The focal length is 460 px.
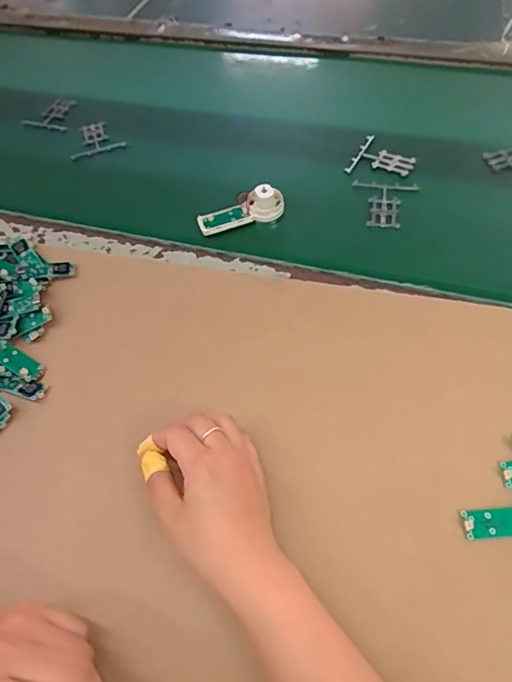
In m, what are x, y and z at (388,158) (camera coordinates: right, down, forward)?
(0.151, -0.208, 0.521)

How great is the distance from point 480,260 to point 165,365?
32.7 centimetres

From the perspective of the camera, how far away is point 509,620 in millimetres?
288

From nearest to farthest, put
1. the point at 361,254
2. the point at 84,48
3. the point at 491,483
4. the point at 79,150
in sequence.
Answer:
the point at 491,483 < the point at 361,254 < the point at 79,150 < the point at 84,48

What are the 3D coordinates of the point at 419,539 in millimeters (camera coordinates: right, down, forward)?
(112, 136, 313)

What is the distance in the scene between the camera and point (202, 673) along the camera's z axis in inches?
11.19

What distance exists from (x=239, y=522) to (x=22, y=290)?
30.6cm

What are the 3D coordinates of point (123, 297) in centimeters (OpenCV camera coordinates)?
(-12.8, -4.2, 43.9)

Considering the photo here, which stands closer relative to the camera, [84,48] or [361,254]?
[361,254]

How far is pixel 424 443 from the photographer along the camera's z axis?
347 mm

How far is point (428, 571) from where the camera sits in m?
0.31

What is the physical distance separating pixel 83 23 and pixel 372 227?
53.8 cm

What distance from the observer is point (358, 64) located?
0.65 meters

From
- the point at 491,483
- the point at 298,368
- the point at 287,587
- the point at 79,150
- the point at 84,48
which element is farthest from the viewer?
the point at 84,48

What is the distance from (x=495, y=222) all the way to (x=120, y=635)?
0.49m

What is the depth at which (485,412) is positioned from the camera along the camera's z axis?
14.11 inches

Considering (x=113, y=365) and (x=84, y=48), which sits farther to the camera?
(x=84, y=48)

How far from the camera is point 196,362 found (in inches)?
15.95

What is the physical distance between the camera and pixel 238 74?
688mm

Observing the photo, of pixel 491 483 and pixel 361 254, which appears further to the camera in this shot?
pixel 361 254

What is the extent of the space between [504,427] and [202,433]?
22.9 centimetres

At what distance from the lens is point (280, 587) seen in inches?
10.39

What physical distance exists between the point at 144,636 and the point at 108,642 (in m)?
0.02
